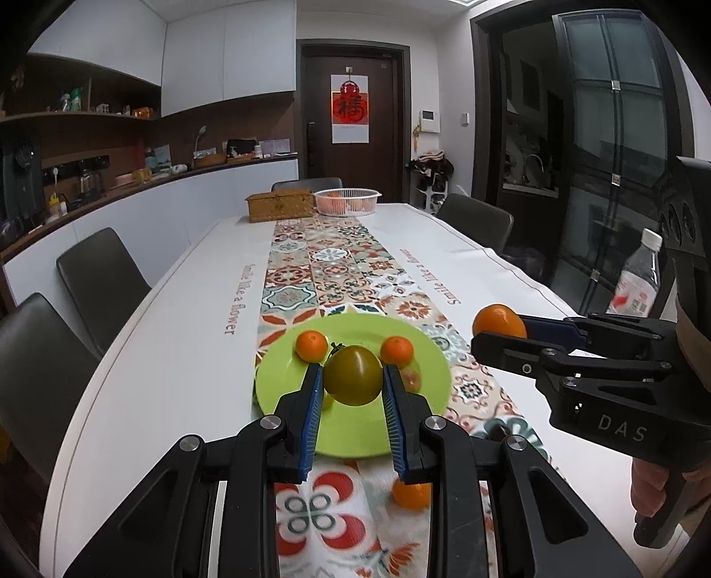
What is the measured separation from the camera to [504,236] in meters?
0.656

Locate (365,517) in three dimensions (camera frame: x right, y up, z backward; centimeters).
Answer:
(1.1, -17.6, -17.2)

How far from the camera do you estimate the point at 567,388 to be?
73mm

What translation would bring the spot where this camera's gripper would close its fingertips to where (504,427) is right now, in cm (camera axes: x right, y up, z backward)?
(15.0, -8.9, -8.8)

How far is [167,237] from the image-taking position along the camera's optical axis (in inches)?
53.85

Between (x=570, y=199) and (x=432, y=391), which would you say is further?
(x=570, y=199)

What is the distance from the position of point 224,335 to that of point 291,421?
0.347m

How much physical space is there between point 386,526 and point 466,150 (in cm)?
221.7

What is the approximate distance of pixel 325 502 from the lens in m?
0.184

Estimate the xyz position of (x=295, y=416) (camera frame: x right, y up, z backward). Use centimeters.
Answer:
(-1.9, -3.9, -8.7)

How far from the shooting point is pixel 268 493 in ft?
0.182

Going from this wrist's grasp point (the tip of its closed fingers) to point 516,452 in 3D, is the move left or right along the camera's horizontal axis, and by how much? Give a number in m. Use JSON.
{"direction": "right", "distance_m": 0.048}

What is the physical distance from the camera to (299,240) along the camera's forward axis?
75.6 cm

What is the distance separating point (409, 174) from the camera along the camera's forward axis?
2196 mm

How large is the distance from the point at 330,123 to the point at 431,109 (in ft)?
2.964

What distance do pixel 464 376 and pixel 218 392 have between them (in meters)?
0.299

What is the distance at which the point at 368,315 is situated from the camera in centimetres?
38.9

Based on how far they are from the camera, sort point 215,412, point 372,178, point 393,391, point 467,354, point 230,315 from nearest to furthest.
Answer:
point 393,391, point 215,412, point 467,354, point 230,315, point 372,178

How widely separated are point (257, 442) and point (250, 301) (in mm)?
430

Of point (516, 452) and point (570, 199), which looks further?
point (570, 199)

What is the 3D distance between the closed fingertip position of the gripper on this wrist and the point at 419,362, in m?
0.205

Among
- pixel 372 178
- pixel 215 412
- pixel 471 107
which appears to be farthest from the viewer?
pixel 372 178

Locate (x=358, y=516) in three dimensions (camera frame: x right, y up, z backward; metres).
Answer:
(0.005, -0.175, -0.173)

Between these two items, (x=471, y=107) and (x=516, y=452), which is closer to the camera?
(x=516, y=452)

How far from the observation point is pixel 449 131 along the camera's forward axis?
1.857 m

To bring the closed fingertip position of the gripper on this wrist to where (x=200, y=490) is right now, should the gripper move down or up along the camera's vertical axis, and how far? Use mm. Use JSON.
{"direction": "down", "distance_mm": 19}

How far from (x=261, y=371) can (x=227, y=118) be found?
2.184 m
